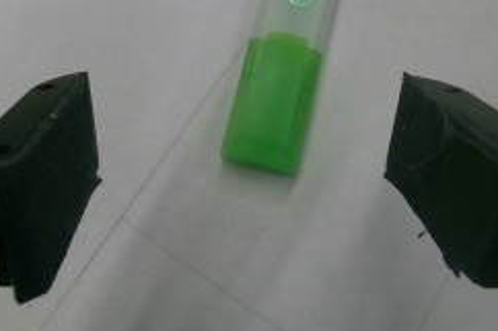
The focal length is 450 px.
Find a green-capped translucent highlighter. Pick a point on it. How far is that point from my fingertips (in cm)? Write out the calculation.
Where the fingertips would meet: at (233, 126), depth ≈ 10.8 cm
Green-capped translucent highlighter: at (264, 140), depth ≈ 13.8 cm
Forward = object depth - fingertip depth = 13.8 - 10.8 = 3.0 cm
Right of the fingertips ≈ 1.1 cm
Down from the fingertips ≈ 0.3 cm
Total distance = √(forward² + right² + down²) = √(3.0² + 1.1² + 0.3²) = 3.2 cm
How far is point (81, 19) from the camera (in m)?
0.163
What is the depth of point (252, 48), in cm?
14.7
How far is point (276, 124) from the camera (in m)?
0.139
